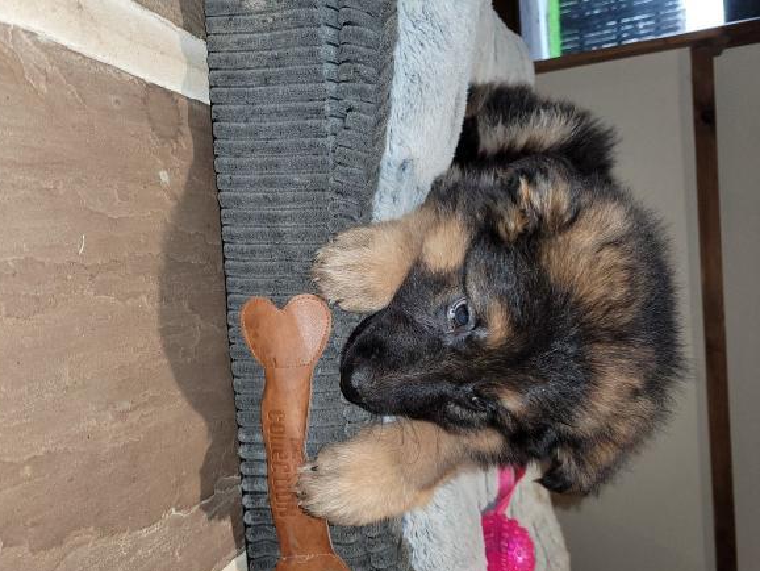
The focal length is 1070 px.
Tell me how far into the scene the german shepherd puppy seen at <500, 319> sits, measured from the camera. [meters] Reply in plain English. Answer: The camera sees the german shepherd puppy seen at <500, 319> at a depth of 0.680 meters.
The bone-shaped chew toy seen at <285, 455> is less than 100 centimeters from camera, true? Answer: Yep.
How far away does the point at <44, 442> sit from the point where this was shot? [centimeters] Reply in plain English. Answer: From the lens, the point at <44, 442> is about 56.6 centimeters away.
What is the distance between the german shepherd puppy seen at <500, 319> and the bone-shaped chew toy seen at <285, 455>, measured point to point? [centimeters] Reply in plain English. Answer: The segment joining the german shepherd puppy seen at <500, 319> and the bone-shaped chew toy seen at <285, 455> has a length of 16.0 centimeters.
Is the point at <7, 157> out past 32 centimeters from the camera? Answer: Yep.
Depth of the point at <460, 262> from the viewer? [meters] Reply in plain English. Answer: The estimated depth of the point at <460, 262> from the camera is 0.698 meters.
